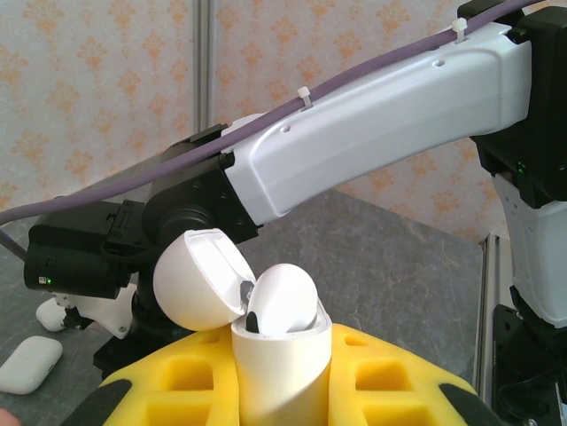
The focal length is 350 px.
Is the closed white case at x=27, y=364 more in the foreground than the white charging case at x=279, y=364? No.
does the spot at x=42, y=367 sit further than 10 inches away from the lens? Yes.
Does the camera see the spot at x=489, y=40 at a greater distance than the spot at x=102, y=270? No.
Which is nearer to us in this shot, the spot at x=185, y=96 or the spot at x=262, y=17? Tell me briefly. Closer: the spot at x=262, y=17
